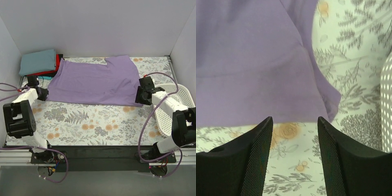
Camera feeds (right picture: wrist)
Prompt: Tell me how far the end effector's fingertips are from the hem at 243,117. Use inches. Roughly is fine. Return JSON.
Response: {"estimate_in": 5}

